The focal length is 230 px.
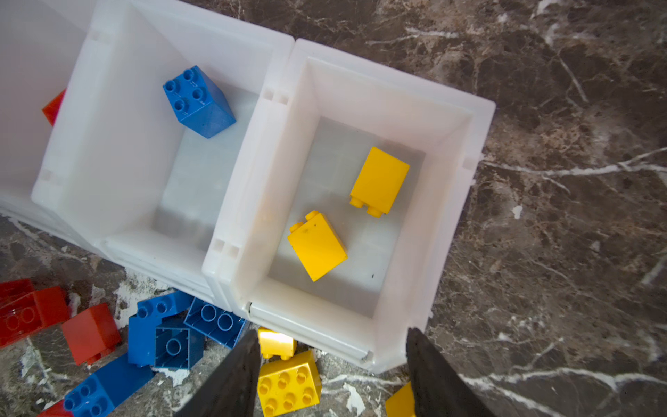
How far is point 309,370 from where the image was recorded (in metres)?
0.19

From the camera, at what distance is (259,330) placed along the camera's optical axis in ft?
0.66

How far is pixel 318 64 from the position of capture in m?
0.14

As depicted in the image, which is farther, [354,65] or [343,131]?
[343,131]

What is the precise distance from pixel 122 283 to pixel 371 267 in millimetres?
238

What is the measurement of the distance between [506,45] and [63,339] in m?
0.49

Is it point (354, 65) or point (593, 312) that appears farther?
point (593, 312)

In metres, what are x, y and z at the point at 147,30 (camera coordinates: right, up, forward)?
(-0.127, 0.115, 0.162)

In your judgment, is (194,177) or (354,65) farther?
(194,177)

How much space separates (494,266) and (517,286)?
24mm

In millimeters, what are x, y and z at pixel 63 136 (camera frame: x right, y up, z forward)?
(-169, 42, 147)

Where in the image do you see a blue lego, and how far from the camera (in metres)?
[198,101], 0.178 metres

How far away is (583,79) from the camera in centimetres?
20.2

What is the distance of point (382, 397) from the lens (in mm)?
205

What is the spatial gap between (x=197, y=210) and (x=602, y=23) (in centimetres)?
39.0

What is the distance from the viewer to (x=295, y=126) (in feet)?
0.50

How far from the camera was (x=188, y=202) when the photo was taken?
0.22m

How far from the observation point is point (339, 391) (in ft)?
0.68
